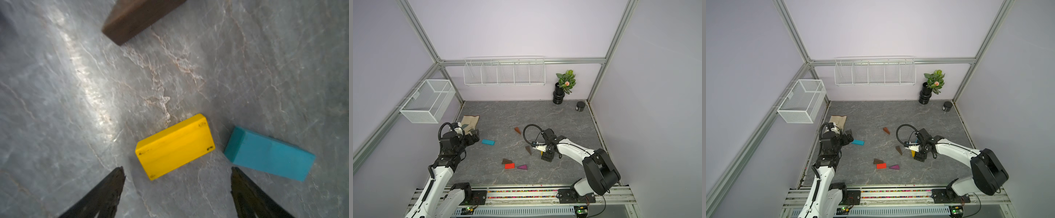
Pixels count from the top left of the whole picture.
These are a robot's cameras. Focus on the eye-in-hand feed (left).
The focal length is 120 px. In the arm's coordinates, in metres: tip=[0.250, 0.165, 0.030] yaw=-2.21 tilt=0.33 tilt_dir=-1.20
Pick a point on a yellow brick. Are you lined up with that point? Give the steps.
Yellow brick: at (174, 147)
Where the gripper would land: (174, 172)
Offset right in the image ≈ -0.001 m
Offset up in the image ≈ 0.021 m
Image right, in the arm's axes = (cos(yaw), sin(yaw)) = (cos(-2.21), sin(-2.21)) = (-0.597, -0.803)
Image up, in the arm's axes = (-sin(yaw), cos(yaw)) = (0.803, -0.597)
Move = offset right * image right + offset up * image up = -0.001 * (-0.597, -0.803) + 0.021 * (0.803, -0.597) = (0.017, -0.012) m
New position = tip + move = (0.250, 0.165) + (0.017, -0.012) = (0.267, 0.153) m
Length of the move = sqrt(0.017^2 + (-0.012)^2) = 0.021 m
Lined up (within 0.02 m)? 0.021 >= 0.02, so no
